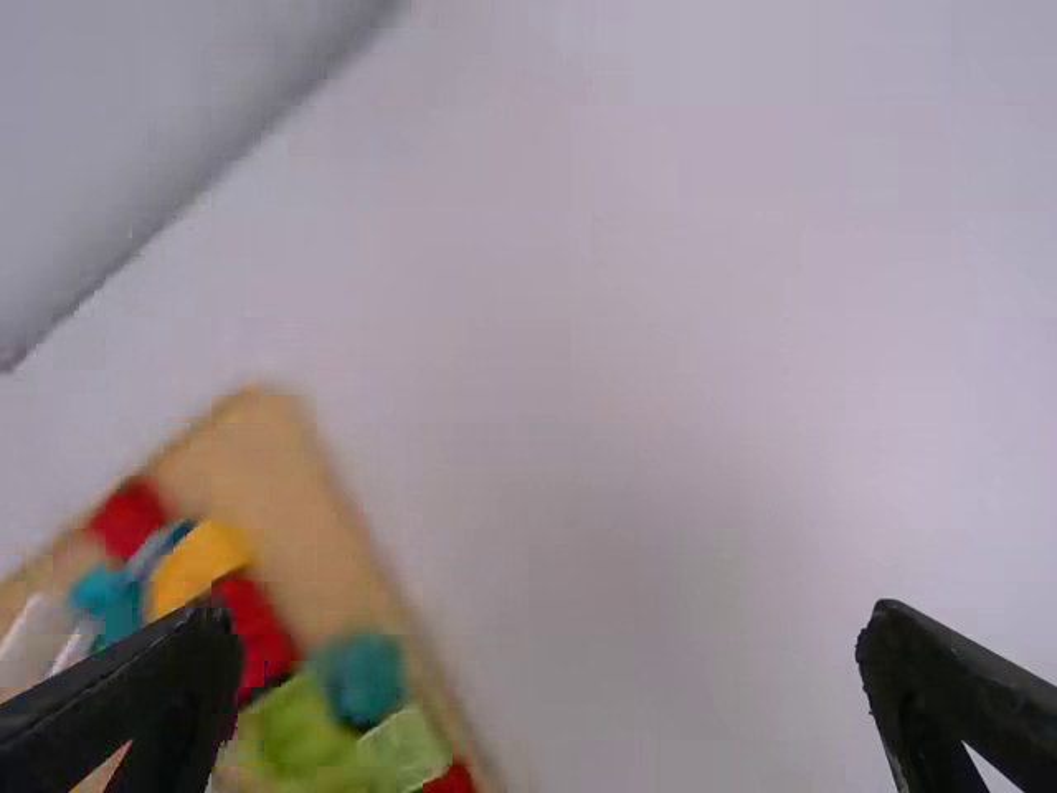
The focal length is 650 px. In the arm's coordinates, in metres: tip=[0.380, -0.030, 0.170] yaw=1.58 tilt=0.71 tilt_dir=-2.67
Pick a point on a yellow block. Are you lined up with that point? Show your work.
Yellow block: at (197, 562)
Where the gripper would land if lowered vertically: (706, 552)
Gap right in the picture ≈ -0.260 m
Gap up in the picture ≈ -0.009 m
Picture right, in the arm's axes = (cos(yaw), sin(yaw)) = (cos(1.58), sin(1.58)) = (-0.009, 1.000)
Picture up, in the arm's axes = (-sin(yaw), cos(yaw)) = (-1.000, -0.009)
Move = gap right × picture right + gap up × picture up = -0.260 × (-0.009, 1.000) + (-0.009) × (-1.000, -0.009) = (0.011, -0.260) m
Target = tip + move = (0.380, -0.030) + (0.011, -0.260) = (0.391, -0.290) m
Length of the move = √(0.011² + (-0.260)²) = 0.260 m
Lined up (within 0.02 m)? 0.260 ≥ 0.02, so no
